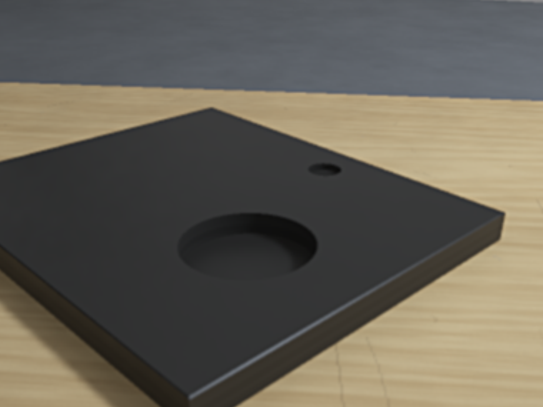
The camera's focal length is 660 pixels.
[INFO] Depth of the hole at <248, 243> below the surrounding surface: 0.9 cm
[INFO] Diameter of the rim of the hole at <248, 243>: 4.9 cm
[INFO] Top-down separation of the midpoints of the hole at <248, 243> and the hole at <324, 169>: 7.4 cm
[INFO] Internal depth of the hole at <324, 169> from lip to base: 0.3 cm
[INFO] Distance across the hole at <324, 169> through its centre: 1.5 cm
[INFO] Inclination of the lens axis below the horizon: 25°
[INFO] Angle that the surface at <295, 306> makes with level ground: 0°
